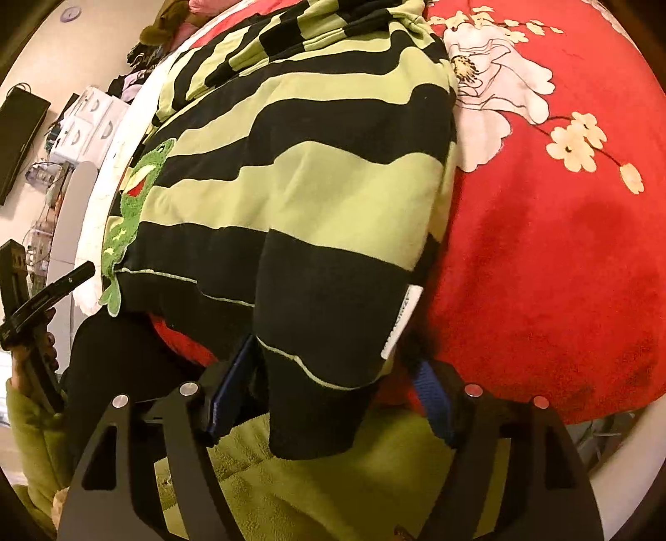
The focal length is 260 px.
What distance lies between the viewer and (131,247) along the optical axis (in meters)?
0.18

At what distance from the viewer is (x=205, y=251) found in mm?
149

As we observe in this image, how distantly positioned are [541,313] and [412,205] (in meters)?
0.07

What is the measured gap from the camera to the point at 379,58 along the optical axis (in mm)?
124

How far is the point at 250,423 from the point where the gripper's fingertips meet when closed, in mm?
88

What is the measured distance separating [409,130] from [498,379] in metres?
0.11

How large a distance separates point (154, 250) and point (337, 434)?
0.607ft

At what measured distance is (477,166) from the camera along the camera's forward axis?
95mm

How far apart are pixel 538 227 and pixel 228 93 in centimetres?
27.6

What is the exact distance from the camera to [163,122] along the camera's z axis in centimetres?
27.9

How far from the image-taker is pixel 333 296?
87 mm

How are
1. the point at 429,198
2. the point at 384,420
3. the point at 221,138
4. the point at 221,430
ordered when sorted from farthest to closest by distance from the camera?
the point at 221,138
the point at 384,420
the point at 429,198
the point at 221,430

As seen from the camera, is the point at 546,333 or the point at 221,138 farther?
the point at 221,138

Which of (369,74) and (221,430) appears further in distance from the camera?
(369,74)

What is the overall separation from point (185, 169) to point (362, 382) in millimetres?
222

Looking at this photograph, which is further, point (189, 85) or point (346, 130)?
point (189, 85)

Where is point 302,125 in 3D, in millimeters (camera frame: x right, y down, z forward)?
(-15, -79, 119)

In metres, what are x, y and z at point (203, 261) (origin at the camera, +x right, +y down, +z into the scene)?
(-0.081, -0.007, 0.148)

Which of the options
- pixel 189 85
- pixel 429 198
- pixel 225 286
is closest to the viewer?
pixel 429 198

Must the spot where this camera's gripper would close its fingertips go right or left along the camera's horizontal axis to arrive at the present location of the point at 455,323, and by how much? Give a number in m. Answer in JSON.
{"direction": "right", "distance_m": 0.049}

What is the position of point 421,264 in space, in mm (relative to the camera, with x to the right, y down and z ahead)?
(34, -3, 92)

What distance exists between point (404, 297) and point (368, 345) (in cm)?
2.0

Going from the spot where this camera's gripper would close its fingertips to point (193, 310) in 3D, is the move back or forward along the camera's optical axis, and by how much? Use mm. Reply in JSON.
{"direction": "forward", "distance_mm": 30}

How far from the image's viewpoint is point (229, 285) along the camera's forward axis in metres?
0.14

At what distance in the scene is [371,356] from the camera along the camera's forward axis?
84mm

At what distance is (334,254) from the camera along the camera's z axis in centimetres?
9.0

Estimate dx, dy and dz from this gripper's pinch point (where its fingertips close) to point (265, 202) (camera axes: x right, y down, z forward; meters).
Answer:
(-0.038, -0.076, 0.007)
